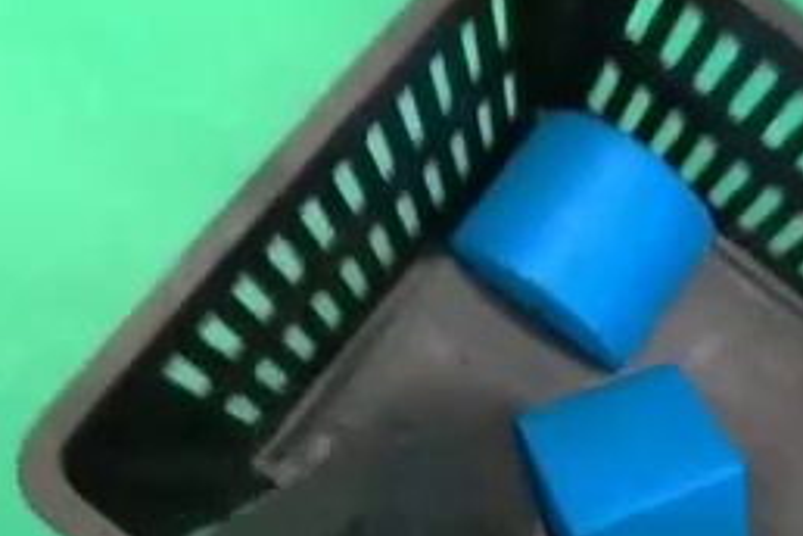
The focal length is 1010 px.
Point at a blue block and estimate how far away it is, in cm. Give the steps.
Pixel: (636, 462)
Endpoints: (552, 531), (742, 461)
Apparent size = sqrt((742 - 552)^2 + (531 - 461)^2) = 202 px
True size: about 3.2 cm
Distance from the camera = focal length * true size / apparent size = 1010 * 3.2 / 202 = 16.0 cm
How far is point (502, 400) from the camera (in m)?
0.18
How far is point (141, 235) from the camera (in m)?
0.18
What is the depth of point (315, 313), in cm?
15.8
